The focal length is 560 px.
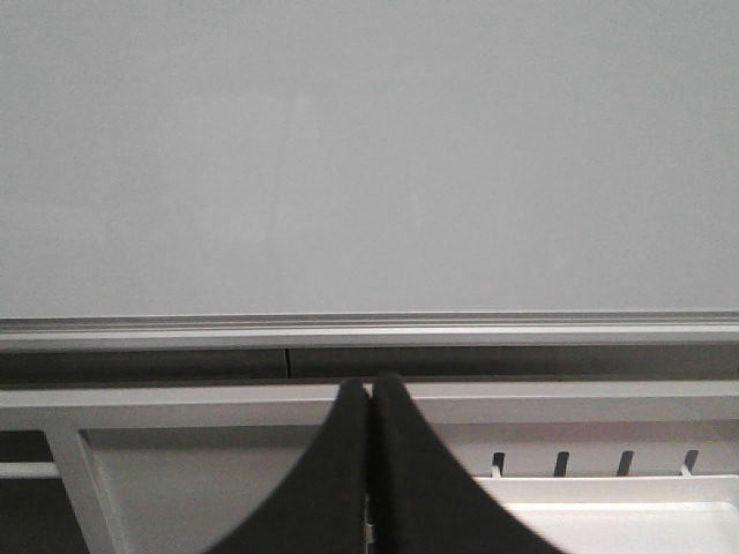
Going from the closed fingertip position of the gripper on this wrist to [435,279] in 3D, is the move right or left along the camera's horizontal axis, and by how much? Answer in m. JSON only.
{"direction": "right", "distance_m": 0.032}

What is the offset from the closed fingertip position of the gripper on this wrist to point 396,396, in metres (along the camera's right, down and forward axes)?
(0.003, -0.008, -0.016)

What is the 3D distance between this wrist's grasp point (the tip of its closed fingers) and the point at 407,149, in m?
0.171

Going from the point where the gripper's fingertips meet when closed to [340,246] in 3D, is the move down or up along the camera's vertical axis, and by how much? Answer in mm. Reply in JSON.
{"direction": "up", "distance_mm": 41}

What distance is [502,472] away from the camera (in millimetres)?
373

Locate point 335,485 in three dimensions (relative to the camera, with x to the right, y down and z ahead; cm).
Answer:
(-0.5, 2.9, 7.5)

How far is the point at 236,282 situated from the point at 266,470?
14.2 cm

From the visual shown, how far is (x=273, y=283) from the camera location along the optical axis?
29.4 cm

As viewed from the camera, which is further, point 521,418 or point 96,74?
point 521,418

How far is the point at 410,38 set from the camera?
244 millimetres

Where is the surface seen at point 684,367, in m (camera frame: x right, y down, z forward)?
(0.180, 0.059, 0.331)

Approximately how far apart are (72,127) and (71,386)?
15.7cm

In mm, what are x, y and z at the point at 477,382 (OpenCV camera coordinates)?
(61, 69, 334)

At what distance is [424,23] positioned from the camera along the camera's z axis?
24.2 centimetres

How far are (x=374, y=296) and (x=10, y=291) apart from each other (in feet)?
0.615

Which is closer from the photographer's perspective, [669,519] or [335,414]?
[335,414]

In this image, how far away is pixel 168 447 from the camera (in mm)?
352

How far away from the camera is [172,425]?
1.087 feet

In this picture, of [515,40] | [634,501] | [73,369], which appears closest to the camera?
[515,40]

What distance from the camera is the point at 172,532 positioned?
389 millimetres

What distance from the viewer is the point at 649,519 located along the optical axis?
1.170ft

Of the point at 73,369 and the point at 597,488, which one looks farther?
the point at 597,488

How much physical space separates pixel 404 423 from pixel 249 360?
0.243m

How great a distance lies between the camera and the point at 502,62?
250mm

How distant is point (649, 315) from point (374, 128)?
0.182 metres

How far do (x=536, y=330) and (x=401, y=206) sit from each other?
0.102 metres

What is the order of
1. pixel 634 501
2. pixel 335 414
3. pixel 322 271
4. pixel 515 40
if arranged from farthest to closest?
pixel 634 501, pixel 322 271, pixel 515 40, pixel 335 414
